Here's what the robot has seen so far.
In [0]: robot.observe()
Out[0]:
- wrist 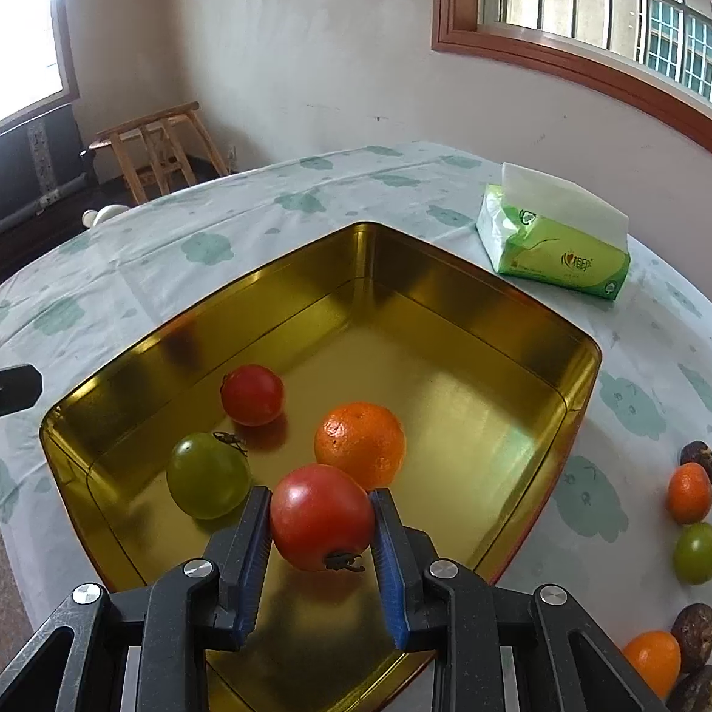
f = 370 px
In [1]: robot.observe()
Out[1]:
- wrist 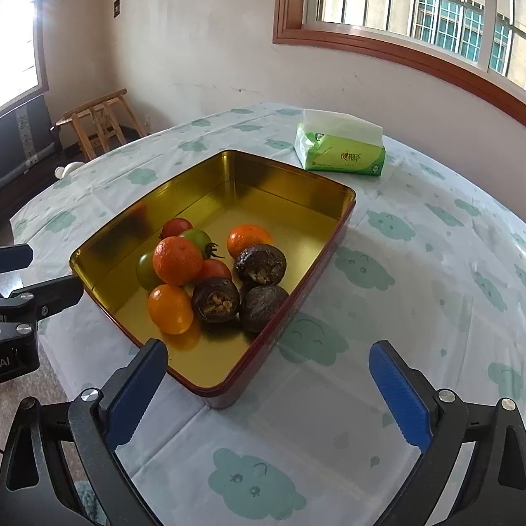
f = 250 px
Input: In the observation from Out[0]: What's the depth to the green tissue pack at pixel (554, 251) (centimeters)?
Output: Approximately 24.2 cm
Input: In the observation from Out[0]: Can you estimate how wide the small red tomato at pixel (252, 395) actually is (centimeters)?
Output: Approximately 3.1 cm
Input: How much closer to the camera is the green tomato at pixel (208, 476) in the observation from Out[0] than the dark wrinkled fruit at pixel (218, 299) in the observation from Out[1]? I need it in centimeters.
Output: 2.9 cm
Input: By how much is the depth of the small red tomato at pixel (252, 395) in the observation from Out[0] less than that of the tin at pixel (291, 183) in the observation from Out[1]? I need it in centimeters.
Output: 10.9 cm
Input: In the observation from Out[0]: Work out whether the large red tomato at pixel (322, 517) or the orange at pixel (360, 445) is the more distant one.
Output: The orange
